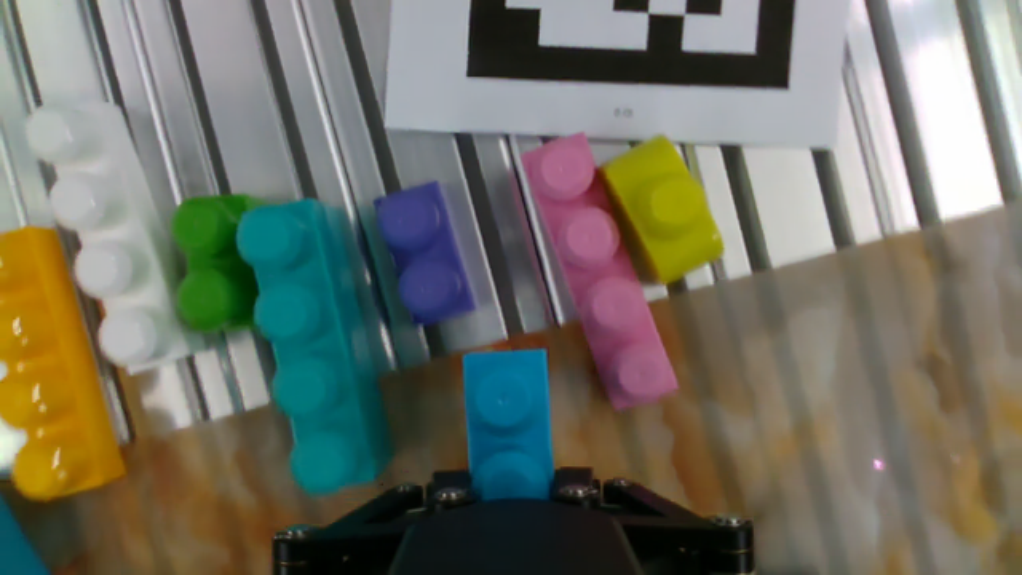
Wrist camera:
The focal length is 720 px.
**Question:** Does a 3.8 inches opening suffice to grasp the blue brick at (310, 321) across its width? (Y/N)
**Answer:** Y

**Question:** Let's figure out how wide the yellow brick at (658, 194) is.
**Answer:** 1.3 inches

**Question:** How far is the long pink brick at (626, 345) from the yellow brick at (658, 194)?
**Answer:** 2.7 inches

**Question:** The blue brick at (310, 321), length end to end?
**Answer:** 4.7 inches

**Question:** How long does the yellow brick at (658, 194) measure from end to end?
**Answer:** 2.3 inches

